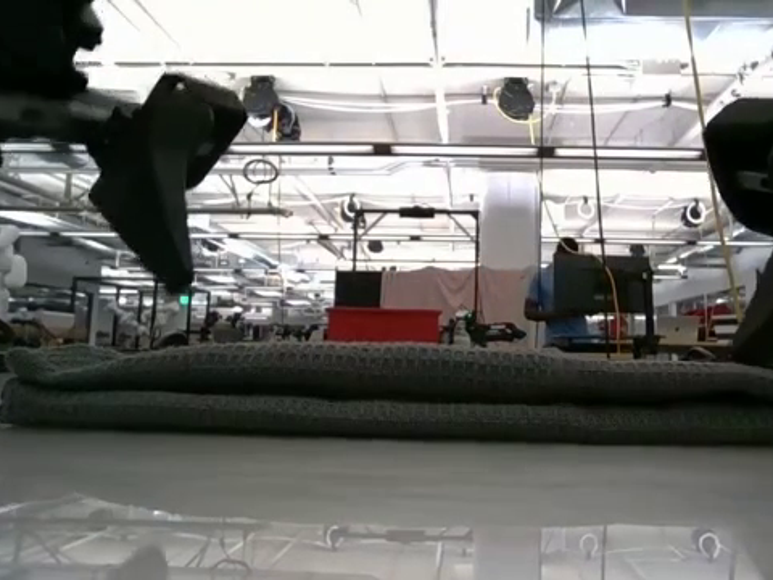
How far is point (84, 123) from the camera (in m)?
0.203
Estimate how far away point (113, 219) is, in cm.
20.7
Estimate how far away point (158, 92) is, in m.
0.198
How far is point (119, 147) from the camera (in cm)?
20.8
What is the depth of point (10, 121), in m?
0.192
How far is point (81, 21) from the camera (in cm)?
18.8
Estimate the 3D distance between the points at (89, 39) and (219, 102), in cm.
4.8
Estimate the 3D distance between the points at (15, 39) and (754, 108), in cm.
27.0
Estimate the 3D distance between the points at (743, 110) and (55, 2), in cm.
25.9
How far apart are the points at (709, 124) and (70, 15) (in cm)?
24.3
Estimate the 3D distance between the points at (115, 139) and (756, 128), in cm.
24.9
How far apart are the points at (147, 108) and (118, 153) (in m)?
0.024
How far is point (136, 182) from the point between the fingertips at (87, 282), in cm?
5.7
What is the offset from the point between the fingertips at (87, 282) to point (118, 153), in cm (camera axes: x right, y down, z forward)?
-2.2, -5.2, 4.9
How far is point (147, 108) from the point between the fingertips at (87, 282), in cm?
7.7
